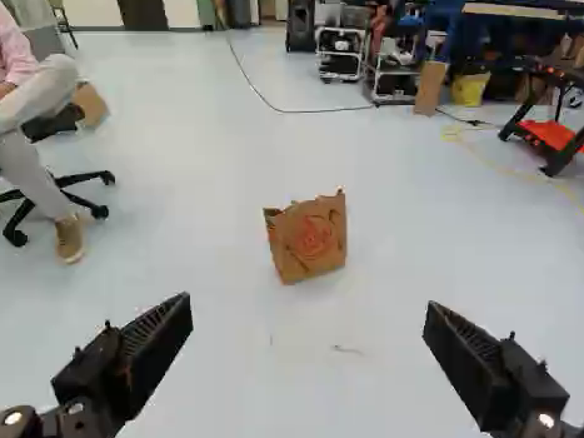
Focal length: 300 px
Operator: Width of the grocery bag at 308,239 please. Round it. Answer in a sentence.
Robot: The real-world width of the grocery bag at 308,239 is close to 0.33 meters.
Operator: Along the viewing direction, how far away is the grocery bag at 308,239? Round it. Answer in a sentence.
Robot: The grocery bag at 308,239 lies at roughly 1.24 meters from the camera.
